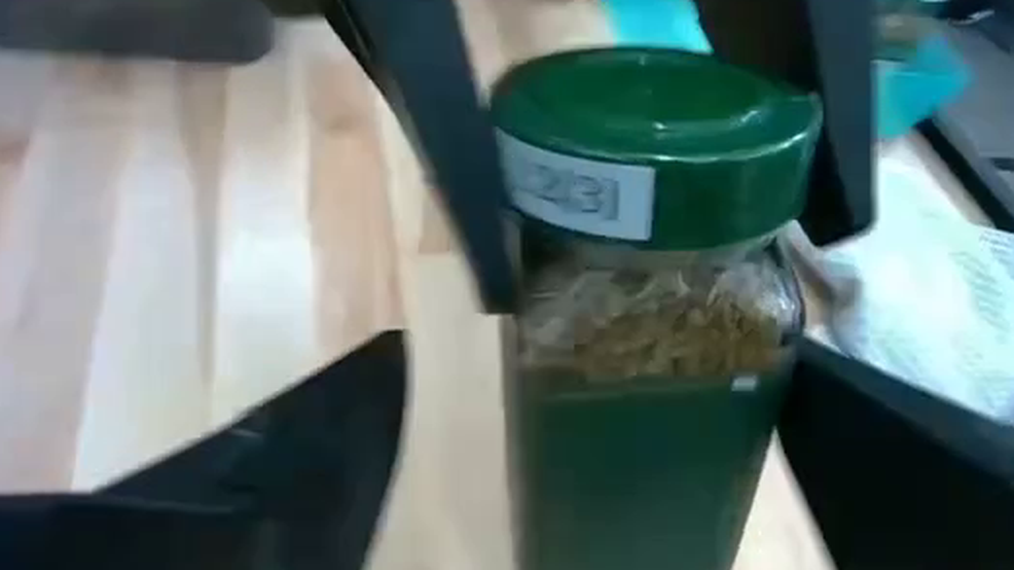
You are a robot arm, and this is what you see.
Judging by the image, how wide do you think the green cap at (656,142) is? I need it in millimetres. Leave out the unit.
40
